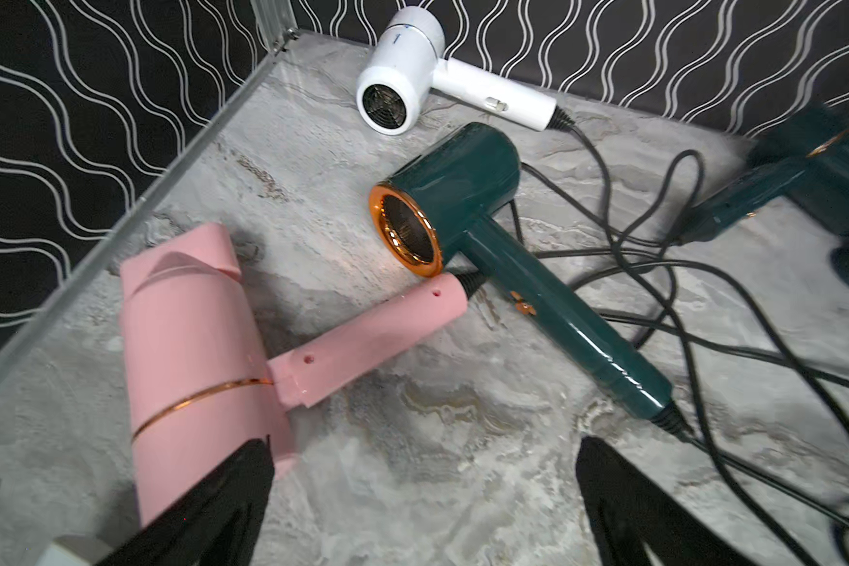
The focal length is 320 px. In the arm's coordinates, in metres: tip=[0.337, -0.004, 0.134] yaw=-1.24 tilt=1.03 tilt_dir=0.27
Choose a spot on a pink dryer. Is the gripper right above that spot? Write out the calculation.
Pink dryer: at (191, 351)
Going straight down, the gripper lands at: (404, 474)
Error right in the picture ≈ -0.115 m
Error up in the picture ≈ 0.049 m
Picture right, in the arm's axes = (cos(yaw), sin(yaw)) = (cos(-1.24), sin(-1.24)) = (0.325, -0.946)
Picture up, in the arm's axes = (-sin(yaw), cos(yaw)) = (0.946, 0.325)
Move = error right × picture right + error up × picture up = -0.115 × (0.325, -0.946) + 0.049 × (0.946, 0.325) = (0.009, 0.125) m
Goal = tip + move = (0.337, -0.004) + (0.009, 0.125) = (0.346, 0.121) m
Length of the move = √(0.009² + 0.125²) = 0.125 m
Lined up (within 0.02 m)? 0.125 ≥ 0.02, so no
